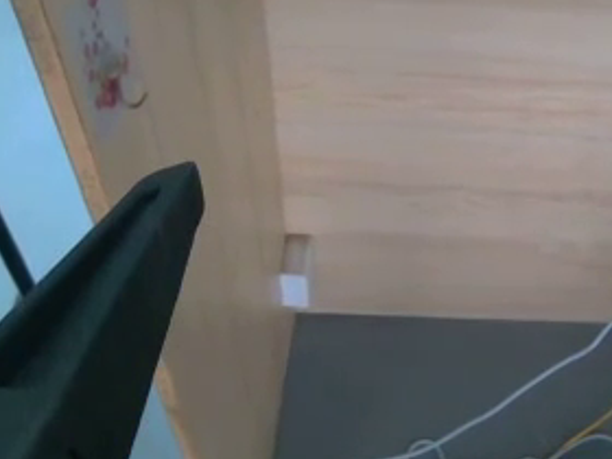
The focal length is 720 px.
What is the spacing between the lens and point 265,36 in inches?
34.09

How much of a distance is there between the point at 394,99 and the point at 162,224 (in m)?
0.82

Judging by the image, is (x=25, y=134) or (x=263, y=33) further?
(x=25, y=134)

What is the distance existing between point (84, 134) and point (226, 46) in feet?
1.07

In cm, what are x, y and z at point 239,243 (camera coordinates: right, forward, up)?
(-6.3, 76.0, -1.5)

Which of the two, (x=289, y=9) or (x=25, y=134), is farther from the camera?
(x=25, y=134)

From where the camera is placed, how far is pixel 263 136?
0.89m

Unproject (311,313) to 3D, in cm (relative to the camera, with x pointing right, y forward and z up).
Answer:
(1.6, 128.9, -14.8)

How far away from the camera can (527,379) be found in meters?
1.18

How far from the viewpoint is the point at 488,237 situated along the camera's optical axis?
3.628 ft

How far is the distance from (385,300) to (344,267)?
0.11m

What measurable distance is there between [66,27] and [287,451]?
0.93 metres

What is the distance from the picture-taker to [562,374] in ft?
3.86

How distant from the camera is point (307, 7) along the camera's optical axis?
2.799 feet

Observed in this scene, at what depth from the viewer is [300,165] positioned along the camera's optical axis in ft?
3.39

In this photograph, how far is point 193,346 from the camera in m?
0.60

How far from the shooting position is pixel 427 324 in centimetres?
125.9

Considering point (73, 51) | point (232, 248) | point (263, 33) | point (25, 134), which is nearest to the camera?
point (73, 51)

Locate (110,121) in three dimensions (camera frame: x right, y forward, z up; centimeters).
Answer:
(-9.0, 36.7, 5.1)

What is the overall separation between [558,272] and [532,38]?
0.46 metres

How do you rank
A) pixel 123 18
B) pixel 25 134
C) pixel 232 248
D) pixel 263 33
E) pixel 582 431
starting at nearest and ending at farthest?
pixel 123 18 < pixel 232 248 < pixel 263 33 < pixel 582 431 < pixel 25 134

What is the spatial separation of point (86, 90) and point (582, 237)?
3.012ft

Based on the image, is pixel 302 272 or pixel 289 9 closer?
pixel 289 9
